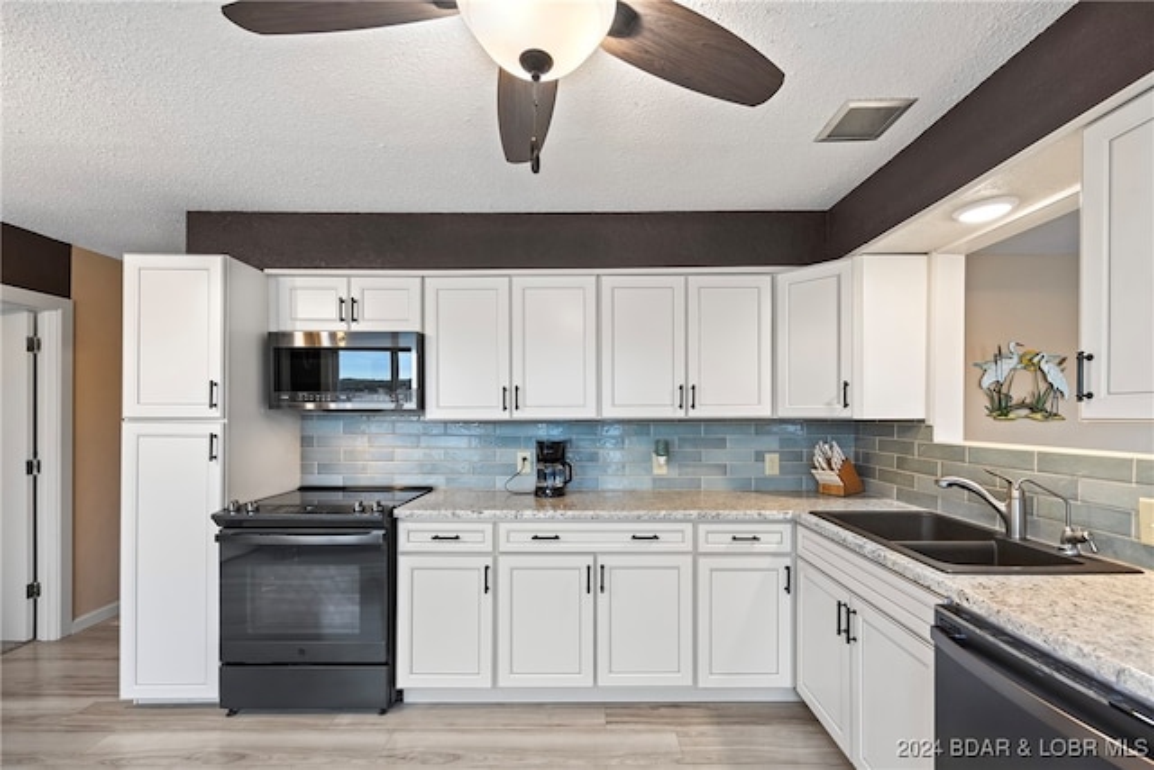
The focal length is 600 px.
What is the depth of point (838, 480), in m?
2.996
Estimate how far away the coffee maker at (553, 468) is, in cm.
303.7
